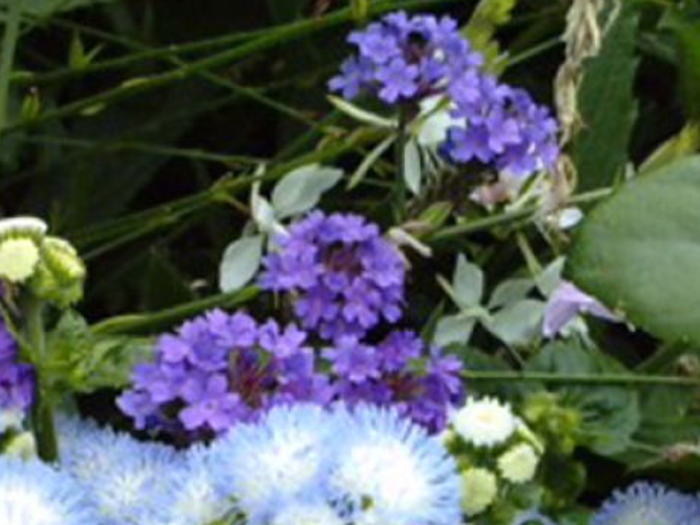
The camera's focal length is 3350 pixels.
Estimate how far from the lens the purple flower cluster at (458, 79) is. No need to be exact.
approximately 0.62 m
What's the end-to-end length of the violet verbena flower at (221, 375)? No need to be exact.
approximately 0.03 m
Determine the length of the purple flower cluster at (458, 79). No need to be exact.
approximately 0.04 m
